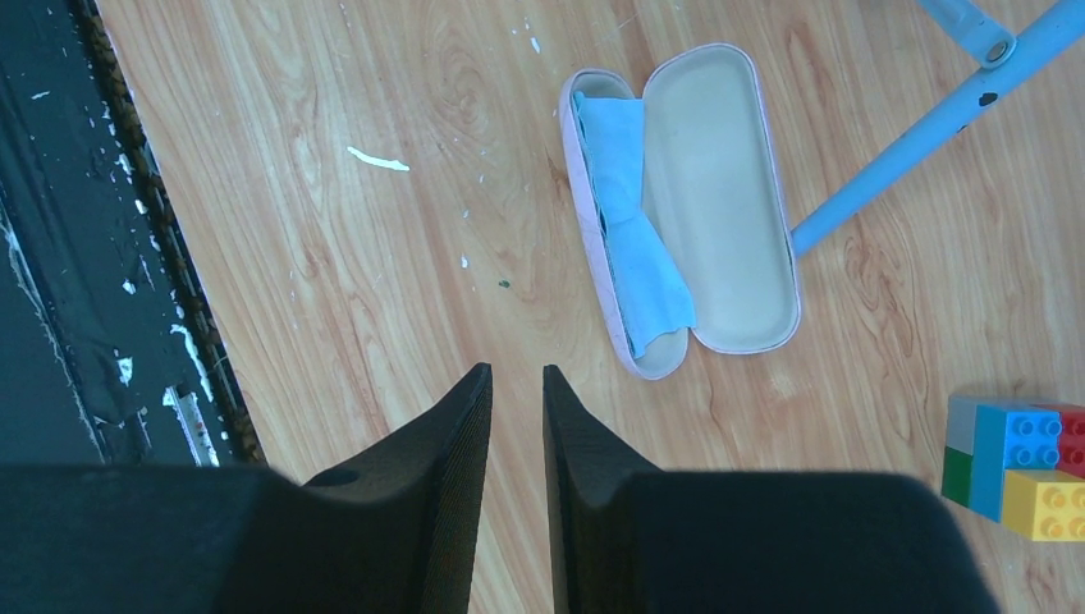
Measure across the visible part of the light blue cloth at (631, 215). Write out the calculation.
Physical size ≈ 13.0 cm
Opposite edges: (601, 98), (663, 334)
Apparent size = √((663 - 601)² + (334 - 98)²) = 244 px
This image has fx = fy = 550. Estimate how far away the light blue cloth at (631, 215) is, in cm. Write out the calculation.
Depth = focal length × physical size / apparent size = 550 × 13.0 / 244 = 29.3 cm
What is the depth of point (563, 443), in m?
0.091
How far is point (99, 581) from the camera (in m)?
0.030
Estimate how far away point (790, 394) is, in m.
0.328
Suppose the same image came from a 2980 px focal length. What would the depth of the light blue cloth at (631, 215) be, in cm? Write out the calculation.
Depth = focal length × physical size / apparent size = 2980 × 13.0 / 244 = 158.8 cm
